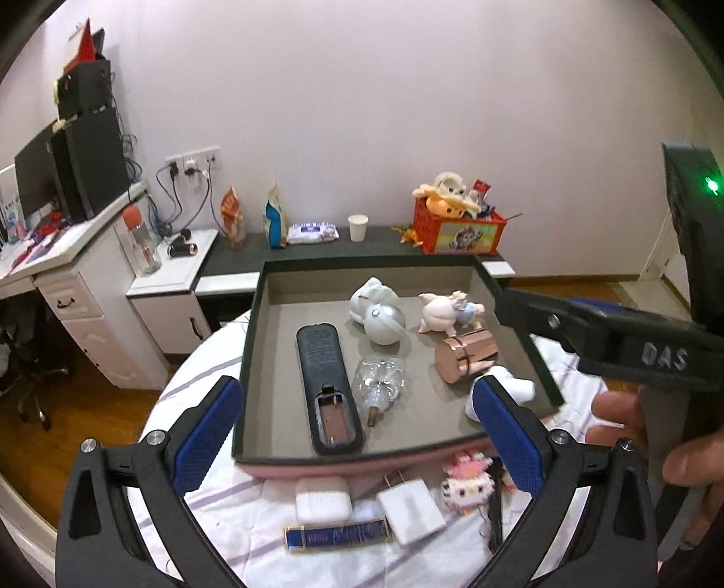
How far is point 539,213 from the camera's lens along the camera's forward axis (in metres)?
1.216

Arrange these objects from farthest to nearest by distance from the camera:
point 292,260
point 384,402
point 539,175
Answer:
point 539,175, point 292,260, point 384,402

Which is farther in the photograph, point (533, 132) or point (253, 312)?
point (533, 132)

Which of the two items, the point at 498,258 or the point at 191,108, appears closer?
the point at 191,108

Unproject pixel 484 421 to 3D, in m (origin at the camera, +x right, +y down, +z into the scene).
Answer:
(0.051, 0.049, 0.093)

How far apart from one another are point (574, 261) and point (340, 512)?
207.5 centimetres

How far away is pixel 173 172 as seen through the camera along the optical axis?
2.805ft

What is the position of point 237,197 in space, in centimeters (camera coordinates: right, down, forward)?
(-47.7, -40.2, 100.4)

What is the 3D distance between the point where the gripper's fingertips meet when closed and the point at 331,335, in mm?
172

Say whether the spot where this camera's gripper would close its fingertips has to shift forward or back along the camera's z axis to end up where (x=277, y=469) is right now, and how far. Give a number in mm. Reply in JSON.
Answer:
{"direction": "forward", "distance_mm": 40}

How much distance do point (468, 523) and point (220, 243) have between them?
1174 millimetres

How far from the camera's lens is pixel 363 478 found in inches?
7.81

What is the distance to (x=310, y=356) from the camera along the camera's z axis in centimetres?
27.8

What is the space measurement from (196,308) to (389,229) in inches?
32.69

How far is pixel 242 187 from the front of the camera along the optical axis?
3.235ft

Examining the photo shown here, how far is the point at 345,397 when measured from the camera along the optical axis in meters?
0.241

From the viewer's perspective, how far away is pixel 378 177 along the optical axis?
104.2 centimetres

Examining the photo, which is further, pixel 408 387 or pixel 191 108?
pixel 191 108

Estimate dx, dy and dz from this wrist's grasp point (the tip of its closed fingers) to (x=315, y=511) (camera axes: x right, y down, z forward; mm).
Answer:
(-30, 128, 34)

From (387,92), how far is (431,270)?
83.8cm

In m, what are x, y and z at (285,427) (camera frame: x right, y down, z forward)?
(-0.064, 0.119, 0.230)

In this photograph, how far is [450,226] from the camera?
3.103 ft

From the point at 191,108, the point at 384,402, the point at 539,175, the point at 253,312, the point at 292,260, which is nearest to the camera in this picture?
the point at 384,402

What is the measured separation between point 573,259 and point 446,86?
1.455 m

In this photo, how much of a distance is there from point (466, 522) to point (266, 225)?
1.025 meters

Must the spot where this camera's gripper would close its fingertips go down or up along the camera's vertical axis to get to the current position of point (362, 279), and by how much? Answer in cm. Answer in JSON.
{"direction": "up", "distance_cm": 5.7}

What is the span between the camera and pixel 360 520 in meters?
0.165
